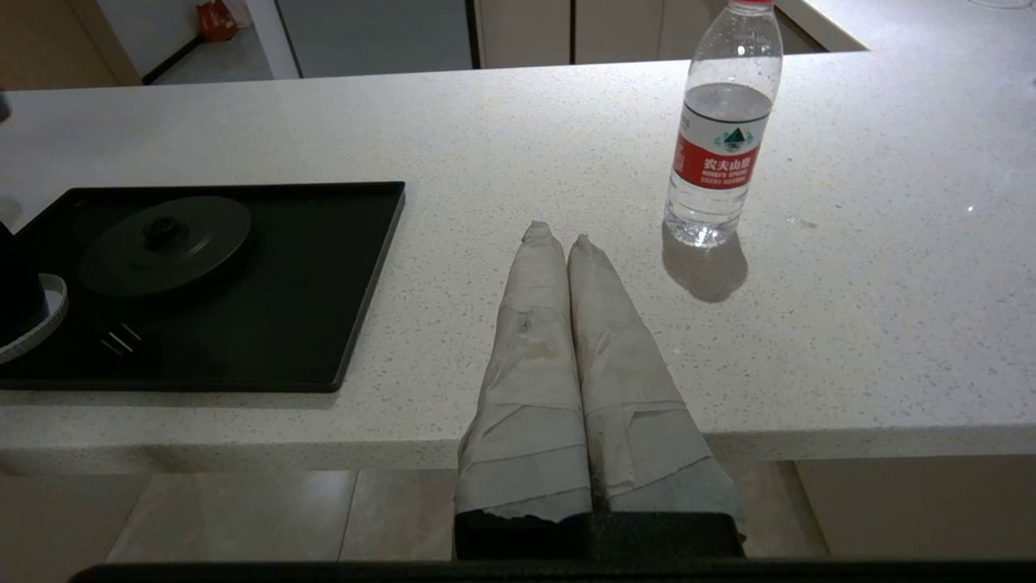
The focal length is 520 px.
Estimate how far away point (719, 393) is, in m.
0.338
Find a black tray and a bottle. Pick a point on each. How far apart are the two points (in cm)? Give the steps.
Black tray: pixel (256, 330), depth ≈ 39.2 cm
Bottle: pixel (739, 53), depth ≈ 33.3 cm
Difference in the image plane ≈ 38.8 cm
Depth difference = 39.2 − 33.3 = 5.9 cm
Distance = √(difference in the image plane² + depth difference²) = √(38.8² + 5.9²) = 39.2 cm
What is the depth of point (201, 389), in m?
0.358
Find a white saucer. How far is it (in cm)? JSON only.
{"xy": [55, 290], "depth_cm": 40.8}
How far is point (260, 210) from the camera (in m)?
0.502
